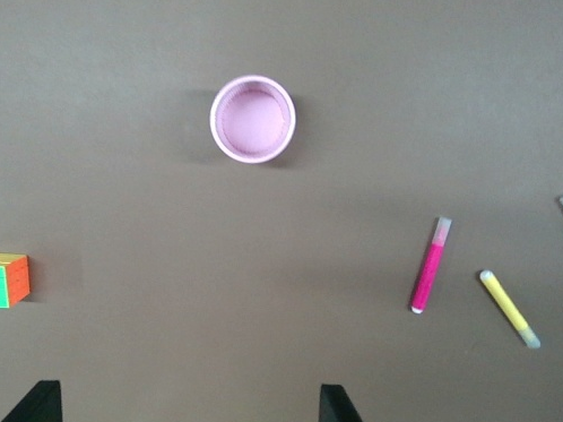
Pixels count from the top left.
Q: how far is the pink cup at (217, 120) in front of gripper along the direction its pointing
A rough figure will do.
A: 34 centimetres
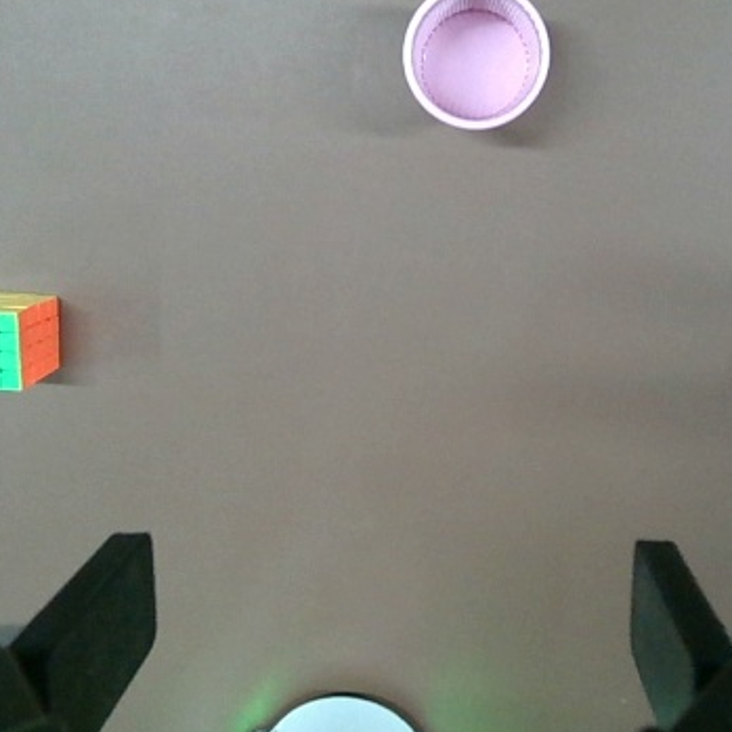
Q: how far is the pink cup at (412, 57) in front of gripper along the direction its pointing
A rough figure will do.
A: 36 centimetres
